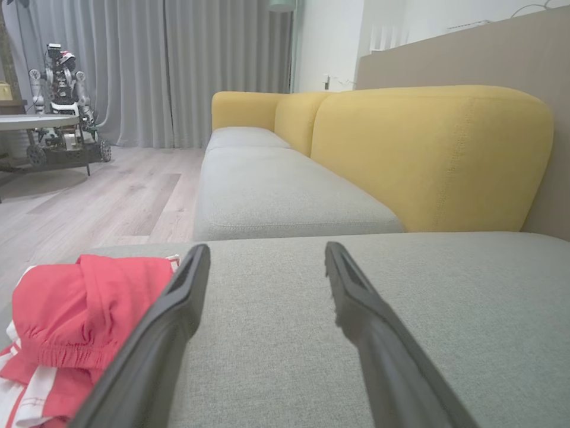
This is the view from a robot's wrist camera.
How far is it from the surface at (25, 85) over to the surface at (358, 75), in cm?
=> Approximately 299.0 cm.
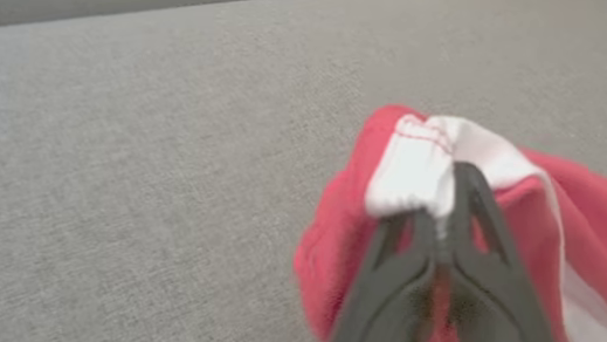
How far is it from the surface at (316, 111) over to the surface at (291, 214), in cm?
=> Approximately 7.4 cm.
